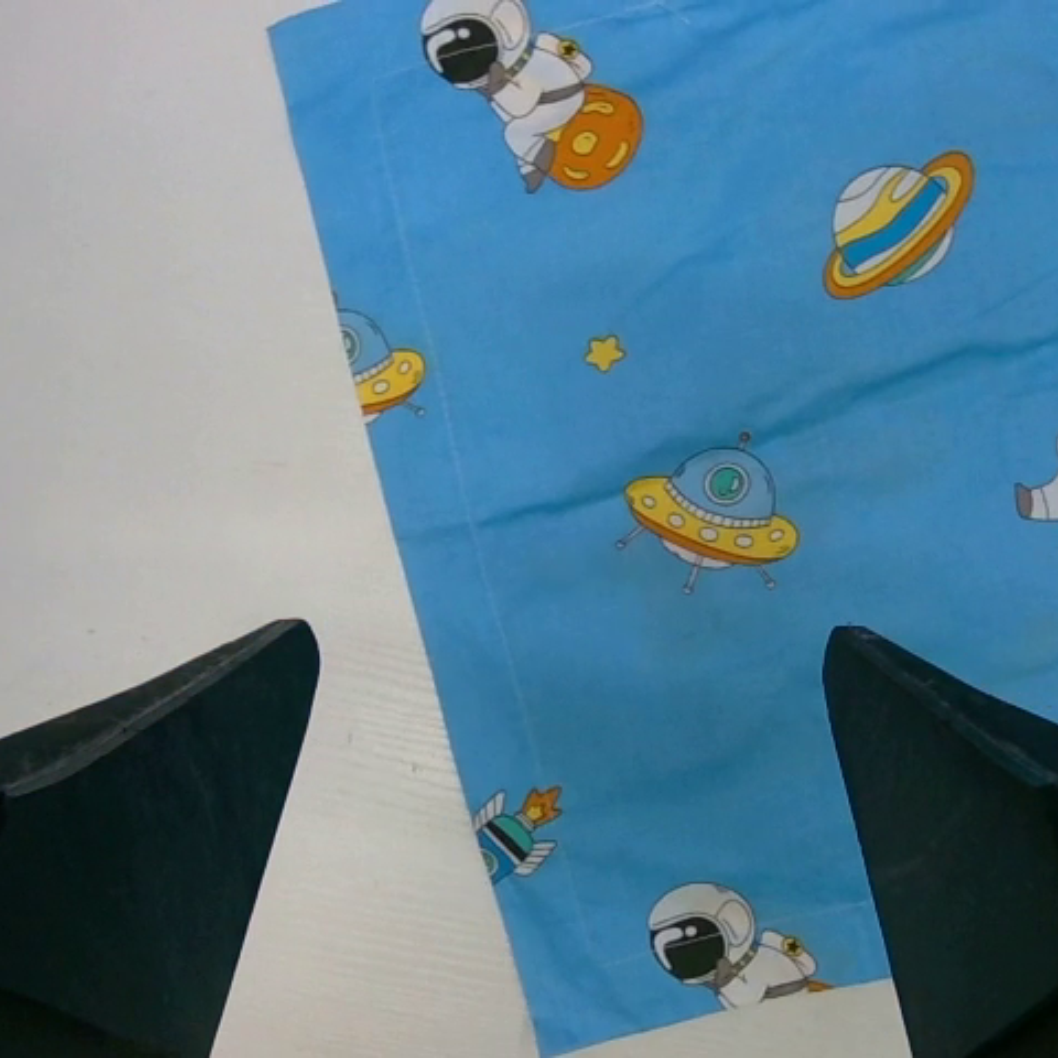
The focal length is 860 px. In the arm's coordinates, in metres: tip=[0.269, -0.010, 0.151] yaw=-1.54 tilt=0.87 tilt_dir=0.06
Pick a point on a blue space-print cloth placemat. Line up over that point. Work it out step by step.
Blue space-print cloth placemat: at (770, 325)
Spot straight below the gripper: (597, 589)
Offset right in the image ~ 0.056 m
Offset up in the image ~ 0.086 m
Image right, in the arm's axes = (cos(yaw), sin(yaw)) = (cos(-1.54), sin(-1.54)) = (0.031, -1.000)
Image up, in the arm's axes = (-sin(yaw), cos(yaw)) = (1.000, 0.031)
Move = offset right * image right + offset up * image up = 0.056 * (0.031, -1.000) + 0.086 * (1.000, 0.031) = (0.088, -0.053) m
Goal = tip + move = (0.269, -0.010) + (0.088, -0.053) = (0.357, -0.063) m
Distance to move = sqrt(0.088**2 + (-0.053)**2) = 0.103 m
Lined up before the move (within 0.02 m)? 0.103 >= 0.02, so no
